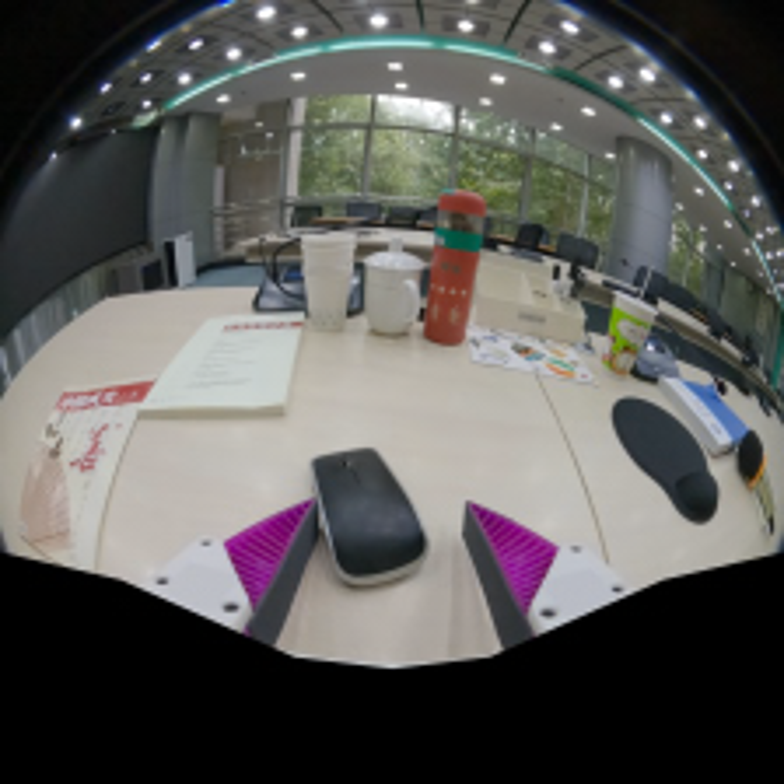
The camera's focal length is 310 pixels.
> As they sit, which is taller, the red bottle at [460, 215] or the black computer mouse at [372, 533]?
It's the red bottle.
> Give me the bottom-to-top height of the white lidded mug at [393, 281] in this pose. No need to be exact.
It's 0.12 metres tall.
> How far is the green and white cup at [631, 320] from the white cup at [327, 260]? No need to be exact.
approx 0.46 metres
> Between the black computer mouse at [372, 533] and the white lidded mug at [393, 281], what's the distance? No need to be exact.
Just about 0.32 metres.
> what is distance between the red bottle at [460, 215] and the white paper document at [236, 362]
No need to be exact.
I get 0.34 metres.
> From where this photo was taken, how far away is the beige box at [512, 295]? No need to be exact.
Estimated at 0.52 metres.
